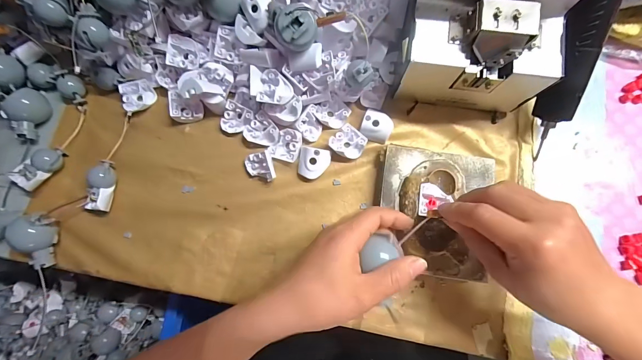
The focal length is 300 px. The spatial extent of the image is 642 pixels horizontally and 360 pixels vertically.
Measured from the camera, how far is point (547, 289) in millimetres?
181

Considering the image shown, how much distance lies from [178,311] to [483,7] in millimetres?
505

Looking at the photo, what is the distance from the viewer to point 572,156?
0.309m

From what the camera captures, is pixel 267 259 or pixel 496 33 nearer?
pixel 496 33

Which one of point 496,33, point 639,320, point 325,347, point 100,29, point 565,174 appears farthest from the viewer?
point 325,347

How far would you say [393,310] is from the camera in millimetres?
286

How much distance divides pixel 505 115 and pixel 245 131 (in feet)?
0.906

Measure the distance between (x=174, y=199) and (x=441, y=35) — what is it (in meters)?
0.297

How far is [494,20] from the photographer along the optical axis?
0.744 ft

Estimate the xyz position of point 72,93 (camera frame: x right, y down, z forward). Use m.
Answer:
(-0.273, -0.095, 0.331)

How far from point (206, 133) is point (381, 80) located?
0.196 m

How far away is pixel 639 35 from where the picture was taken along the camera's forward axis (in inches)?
12.03

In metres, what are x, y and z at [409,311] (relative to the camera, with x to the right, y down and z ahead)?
(0.085, 0.125, 0.286)

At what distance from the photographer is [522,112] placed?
31.8 centimetres

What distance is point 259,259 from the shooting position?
29.8 cm

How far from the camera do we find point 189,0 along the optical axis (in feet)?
0.921

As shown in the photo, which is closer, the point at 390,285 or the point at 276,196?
the point at 390,285

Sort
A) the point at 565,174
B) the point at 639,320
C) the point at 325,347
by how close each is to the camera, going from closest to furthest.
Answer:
the point at 639,320
the point at 565,174
the point at 325,347

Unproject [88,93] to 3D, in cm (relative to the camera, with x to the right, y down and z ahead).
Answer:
(-26.6, -9.9, 34.5)

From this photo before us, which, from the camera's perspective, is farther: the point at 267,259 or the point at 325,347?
the point at 325,347

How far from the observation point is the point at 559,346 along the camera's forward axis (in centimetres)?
27.7

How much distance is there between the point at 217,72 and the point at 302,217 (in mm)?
172

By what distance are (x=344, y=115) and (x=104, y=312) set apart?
1.595 ft
